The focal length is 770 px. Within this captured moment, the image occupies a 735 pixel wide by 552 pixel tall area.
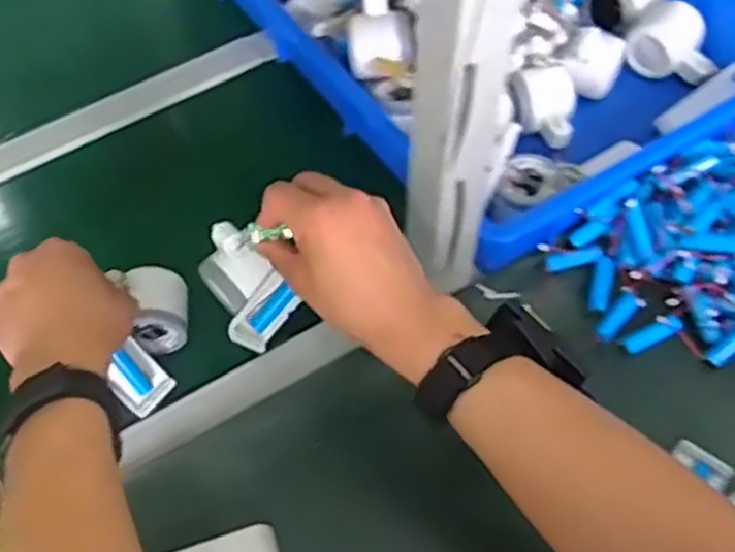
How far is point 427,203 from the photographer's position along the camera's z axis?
0.55 m

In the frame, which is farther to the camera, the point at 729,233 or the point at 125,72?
the point at 125,72

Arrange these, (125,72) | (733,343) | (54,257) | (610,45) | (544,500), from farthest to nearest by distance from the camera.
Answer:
(125,72) > (610,45) > (733,343) > (54,257) > (544,500)

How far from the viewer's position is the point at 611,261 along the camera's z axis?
67.2cm

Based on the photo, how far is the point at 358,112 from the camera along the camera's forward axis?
703mm

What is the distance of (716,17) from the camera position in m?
0.78

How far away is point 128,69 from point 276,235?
0.77 metres

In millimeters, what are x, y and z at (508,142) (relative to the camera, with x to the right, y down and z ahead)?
(113, -107, 641)

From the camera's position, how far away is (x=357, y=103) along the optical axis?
70.3cm

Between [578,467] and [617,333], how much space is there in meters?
0.24

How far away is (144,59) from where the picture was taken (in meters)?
1.17

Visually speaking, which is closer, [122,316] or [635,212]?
[122,316]

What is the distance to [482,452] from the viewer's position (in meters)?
0.46

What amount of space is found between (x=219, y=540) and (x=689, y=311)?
1.368ft

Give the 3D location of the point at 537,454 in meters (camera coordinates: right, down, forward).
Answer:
(0.097, 0.102, 0.437)

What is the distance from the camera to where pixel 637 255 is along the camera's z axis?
666 mm

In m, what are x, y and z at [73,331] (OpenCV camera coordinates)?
(-0.172, 0.033, 0.444)

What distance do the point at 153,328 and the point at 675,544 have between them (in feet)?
1.37

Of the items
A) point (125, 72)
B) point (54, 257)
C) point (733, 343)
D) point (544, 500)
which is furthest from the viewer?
point (125, 72)

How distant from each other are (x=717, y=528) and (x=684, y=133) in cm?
43.4

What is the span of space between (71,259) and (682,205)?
475 millimetres

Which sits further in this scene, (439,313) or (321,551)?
(321,551)

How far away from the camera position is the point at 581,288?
673mm
